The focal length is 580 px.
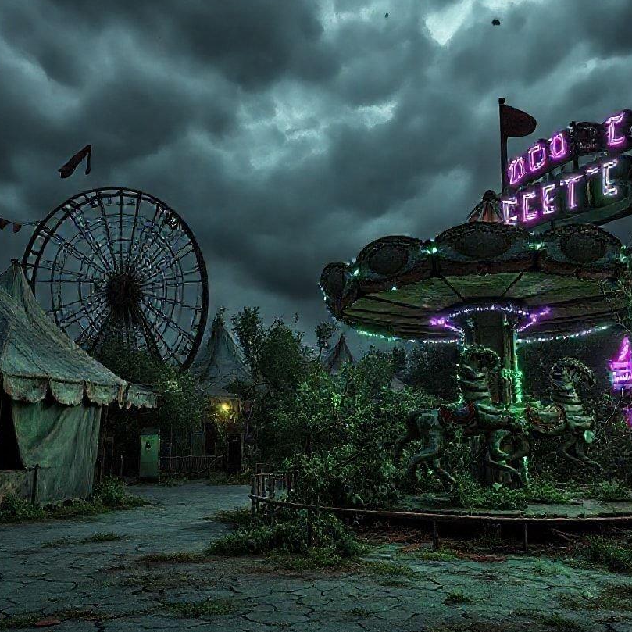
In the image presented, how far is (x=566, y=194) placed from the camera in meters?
17.3

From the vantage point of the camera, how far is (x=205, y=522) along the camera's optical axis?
10102 millimetres

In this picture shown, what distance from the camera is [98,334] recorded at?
2770 centimetres

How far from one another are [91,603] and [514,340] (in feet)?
31.2

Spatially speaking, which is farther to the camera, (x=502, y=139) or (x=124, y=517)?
(x=502, y=139)

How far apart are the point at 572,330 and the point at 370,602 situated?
39.4ft

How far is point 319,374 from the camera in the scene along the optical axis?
64.2 feet

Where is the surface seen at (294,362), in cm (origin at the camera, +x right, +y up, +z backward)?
(-94, -205, -2546)

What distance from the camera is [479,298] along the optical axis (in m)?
12.0

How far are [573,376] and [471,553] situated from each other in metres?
4.75

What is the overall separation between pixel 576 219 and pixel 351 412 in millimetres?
9741

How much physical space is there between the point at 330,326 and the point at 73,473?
20.8 metres

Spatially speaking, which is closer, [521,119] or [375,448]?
[375,448]

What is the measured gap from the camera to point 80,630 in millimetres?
4156

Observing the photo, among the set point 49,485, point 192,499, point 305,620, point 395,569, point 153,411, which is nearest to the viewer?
point 305,620

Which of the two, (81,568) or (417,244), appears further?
(417,244)

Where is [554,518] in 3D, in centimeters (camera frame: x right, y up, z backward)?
(303, -258, -757)

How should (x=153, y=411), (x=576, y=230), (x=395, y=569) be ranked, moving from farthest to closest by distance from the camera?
1. (x=153, y=411)
2. (x=576, y=230)
3. (x=395, y=569)

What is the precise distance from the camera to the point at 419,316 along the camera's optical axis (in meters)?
13.7

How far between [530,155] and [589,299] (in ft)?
28.8

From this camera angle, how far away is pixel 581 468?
11711 millimetres

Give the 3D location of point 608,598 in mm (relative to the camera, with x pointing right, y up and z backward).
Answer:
(2558, -2470, -5215)

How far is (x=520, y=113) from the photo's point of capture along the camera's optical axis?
1576 centimetres
